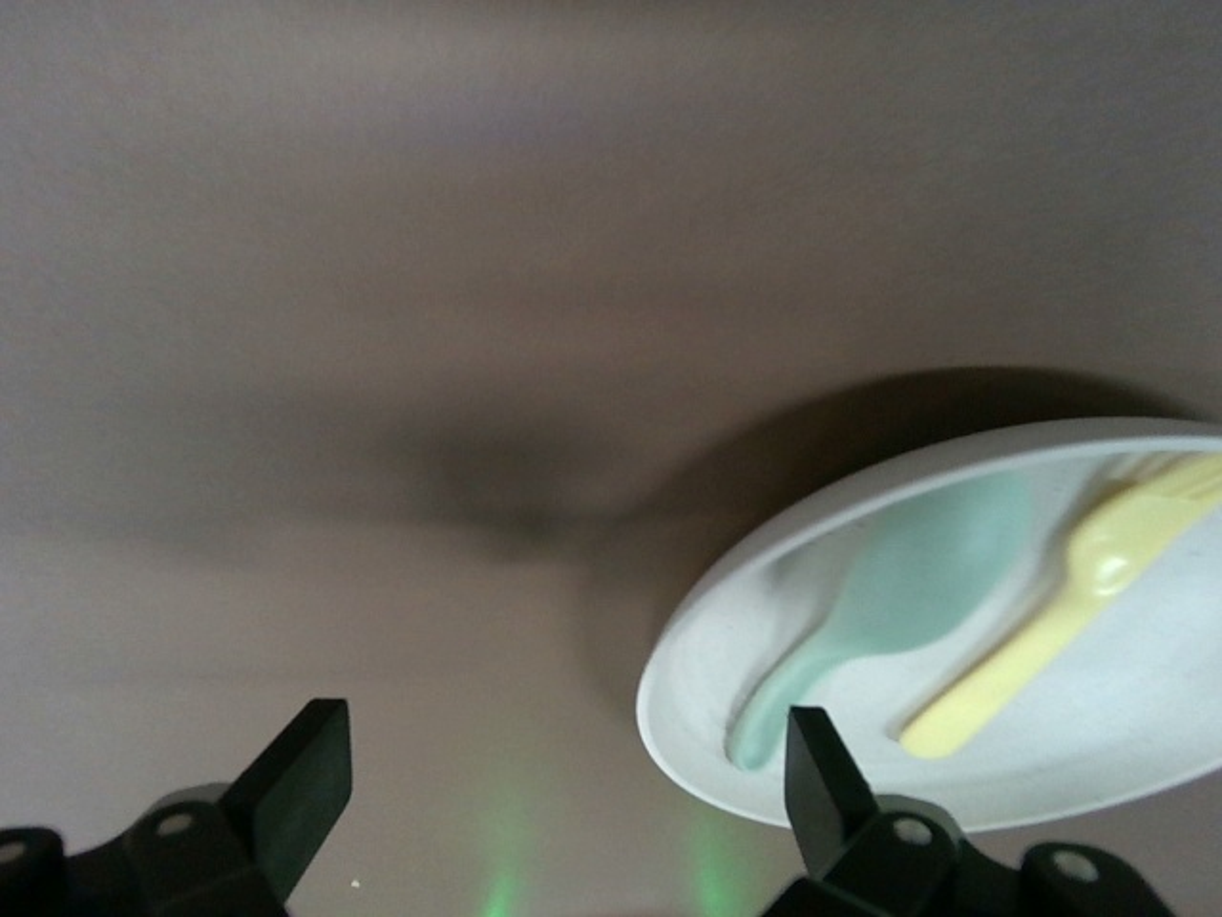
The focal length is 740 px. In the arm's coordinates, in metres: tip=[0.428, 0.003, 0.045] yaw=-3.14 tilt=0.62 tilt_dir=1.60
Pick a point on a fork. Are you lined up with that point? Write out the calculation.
Fork: pixel (1121, 535)
Where the gripper would land, going straight down: (573, 566)
Offset right in the image ≈ 0.142 m
Offset up in the image ≈ 0.015 m
Image right, in the arm's axes = (cos(yaw), sin(yaw)) = (cos(-3.14), sin(-3.14)) = (-1.000, -0.002)
Image up, in the arm's axes = (-sin(yaw), cos(yaw)) = (0.002, -1.000)
Move = offset right × image right + offset up × image up = 0.142 × (-1.000, -0.002) + 0.015 × (0.002, -1.000) = (-0.142, -0.015) m
Goal = tip + move = (0.428, 0.003) + (-0.142, -0.015) = (0.286, -0.012) m
Length of the move = √((-0.142)² + (-0.015)²) = 0.143 m
Lined up (within 0.02 m)? 0.143 ≥ 0.02, so no
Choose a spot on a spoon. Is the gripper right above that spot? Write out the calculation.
Spoon: pixel (940, 549)
Where the gripper would land, going straight down: (573, 566)
Offset right in the image ≈ 0.089 m
Offset up in the image ≈ 0.023 m
Image right, in the arm's axes = (cos(yaw), sin(yaw)) = (cos(-3.14), sin(-3.14)) = (-1.000, -0.002)
Image up, in the arm's axes = (-sin(yaw), cos(yaw)) = (0.002, -1.000)
Move = offset right × image right + offset up × image up = 0.089 × (-1.000, -0.002) + 0.023 × (0.002, -1.000) = (-0.089, -0.023) m
Goal = tip + move = (0.428, 0.003) + (-0.089, -0.023) = (0.339, -0.020) m
Length of the move = √((-0.089)² + (-0.023)²) = 0.092 m
Lined up (within 0.02 m)? 0.092 ≥ 0.02, so no
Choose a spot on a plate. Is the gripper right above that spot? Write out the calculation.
Plate: pixel (1117, 725)
Where the gripper would land, going straight down: (573, 566)
Offset right in the image ≈ 0.189 m
Offset up in the image ≈ -0.088 m
Image right, in the arm's axes = (cos(yaw), sin(yaw)) = (cos(-3.14), sin(-3.14)) = (-1.000, -0.002)
Image up, in the arm's axes = (-sin(yaw), cos(yaw)) = (0.002, -1.000)
Move = offset right × image right + offset up × image up = 0.189 × (-1.000, -0.002) + (-0.088) × (0.002, -1.000) = (-0.189, 0.088) m
Goal = tip + move = (0.428, 0.003) + (-0.189, 0.088) = (0.239, 0.091) m
Length of the move = √((-0.189)² + 0.088²) = 0.208 m
Lined up (within 0.02 m)? 0.208 ≥ 0.02, so no
